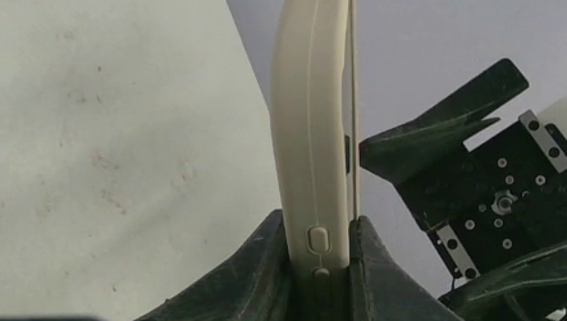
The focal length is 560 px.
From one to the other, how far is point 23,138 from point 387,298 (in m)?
0.370

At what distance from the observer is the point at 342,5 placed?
98mm

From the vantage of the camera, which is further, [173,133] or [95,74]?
[173,133]

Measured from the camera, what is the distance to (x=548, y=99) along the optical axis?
727 mm

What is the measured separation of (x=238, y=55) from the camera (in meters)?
0.752

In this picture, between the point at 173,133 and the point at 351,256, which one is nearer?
the point at 351,256

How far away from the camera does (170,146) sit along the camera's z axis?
0.552 m

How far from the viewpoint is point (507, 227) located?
0.992 ft

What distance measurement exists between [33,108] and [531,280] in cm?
34.9

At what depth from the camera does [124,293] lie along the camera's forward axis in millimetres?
443

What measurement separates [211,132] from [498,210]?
1.266ft

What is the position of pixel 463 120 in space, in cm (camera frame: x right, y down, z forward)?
(10.0, -2.2, 29.8)

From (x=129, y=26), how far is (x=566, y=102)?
0.402m

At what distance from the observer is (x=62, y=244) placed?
40.1 cm

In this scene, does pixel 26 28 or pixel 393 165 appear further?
pixel 26 28

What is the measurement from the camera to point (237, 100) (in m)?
0.710

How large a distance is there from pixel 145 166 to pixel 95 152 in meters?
0.058

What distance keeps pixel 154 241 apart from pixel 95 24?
0.195 meters

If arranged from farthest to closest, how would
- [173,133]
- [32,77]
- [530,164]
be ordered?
[173,133]
[32,77]
[530,164]

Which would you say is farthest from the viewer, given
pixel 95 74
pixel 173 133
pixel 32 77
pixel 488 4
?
pixel 488 4

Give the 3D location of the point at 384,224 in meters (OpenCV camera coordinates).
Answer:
(0.160, 0.100, 0.855)

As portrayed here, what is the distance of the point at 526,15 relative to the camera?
2.314 ft

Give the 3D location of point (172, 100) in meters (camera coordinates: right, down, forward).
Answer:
(-0.111, -0.061, 0.577)
